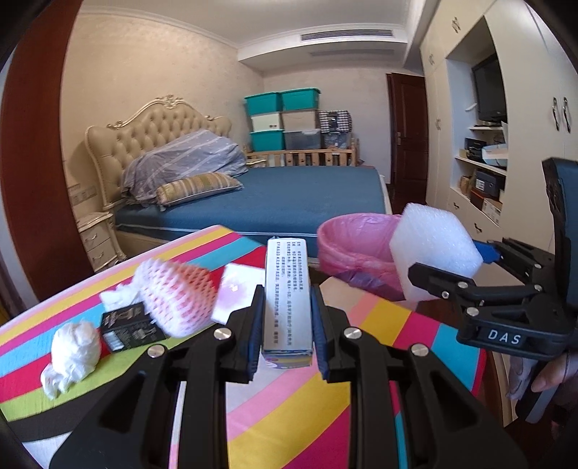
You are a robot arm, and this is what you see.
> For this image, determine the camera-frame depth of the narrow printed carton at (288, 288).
Estimated at 11.5 cm.
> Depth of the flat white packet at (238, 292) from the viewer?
Its depth is about 22.4 cm.
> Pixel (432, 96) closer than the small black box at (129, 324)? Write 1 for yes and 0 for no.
0
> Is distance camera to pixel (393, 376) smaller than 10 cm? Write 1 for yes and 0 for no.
1
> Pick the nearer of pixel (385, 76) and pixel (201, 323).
Pixel (201, 323) is closest.
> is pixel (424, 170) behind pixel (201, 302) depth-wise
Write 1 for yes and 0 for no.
1
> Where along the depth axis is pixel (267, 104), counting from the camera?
300.3 cm, roughly.
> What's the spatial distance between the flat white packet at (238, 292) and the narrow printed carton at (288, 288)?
Somewhere around 12.5 cm.
